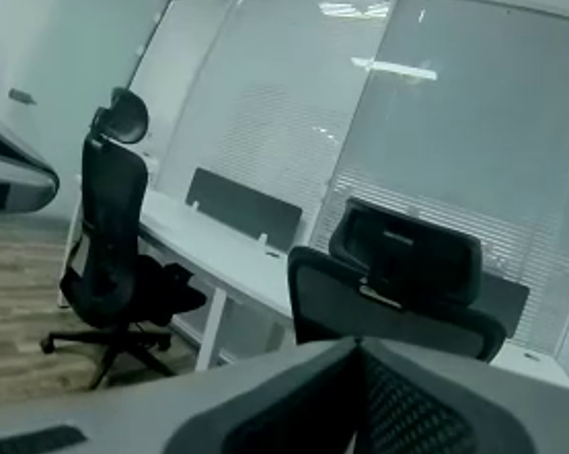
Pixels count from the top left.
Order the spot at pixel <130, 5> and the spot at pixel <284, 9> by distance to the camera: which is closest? The spot at pixel <284, 9>.
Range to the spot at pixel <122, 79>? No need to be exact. About 2.7 metres.
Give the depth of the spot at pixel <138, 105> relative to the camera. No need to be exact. About 1.1 metres.
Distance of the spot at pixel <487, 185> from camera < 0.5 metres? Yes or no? No.
